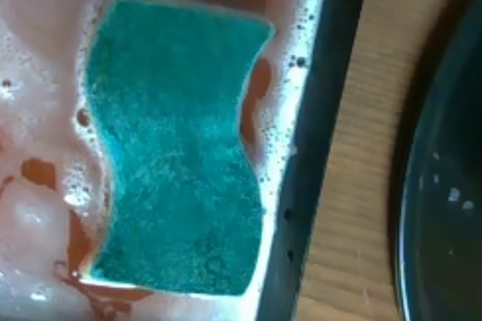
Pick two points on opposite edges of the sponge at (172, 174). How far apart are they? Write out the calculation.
True size ≈ 12.4 cm
Endpoints: (166, 293), (181, 2)
Size in the image = sqrt((181 - 166)^2 + (293 - 2)^2) = 291 px
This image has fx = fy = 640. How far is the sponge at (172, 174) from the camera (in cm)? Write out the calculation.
Depth = focal length * true size / size in the image = 640 * 12.4 / 291 = 27.3 cm
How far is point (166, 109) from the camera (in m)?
0.268
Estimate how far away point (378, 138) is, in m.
0.299
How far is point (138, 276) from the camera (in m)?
0.275
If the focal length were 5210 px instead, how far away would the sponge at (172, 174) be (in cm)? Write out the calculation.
Depth = focal length * true size / size in the image = 5210 * 12.4 / 291 = 222.0 cm
